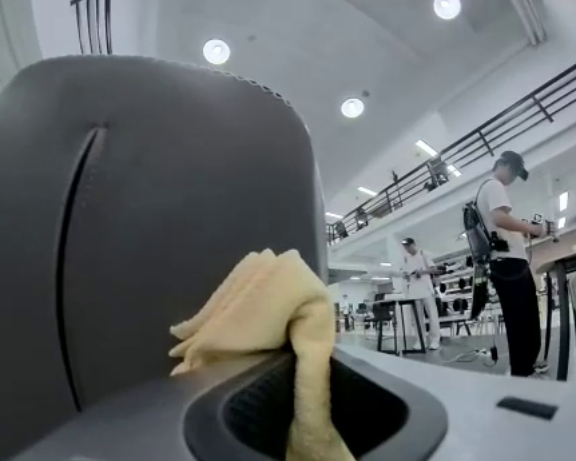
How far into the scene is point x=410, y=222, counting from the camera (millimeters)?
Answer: 3912
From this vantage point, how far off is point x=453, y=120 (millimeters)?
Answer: 3630
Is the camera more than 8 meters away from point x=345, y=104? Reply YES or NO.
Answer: NO.
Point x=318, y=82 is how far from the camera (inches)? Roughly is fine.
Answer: 179
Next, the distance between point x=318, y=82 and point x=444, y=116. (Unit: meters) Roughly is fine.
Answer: 3.24
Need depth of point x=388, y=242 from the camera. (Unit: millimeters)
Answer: 4426
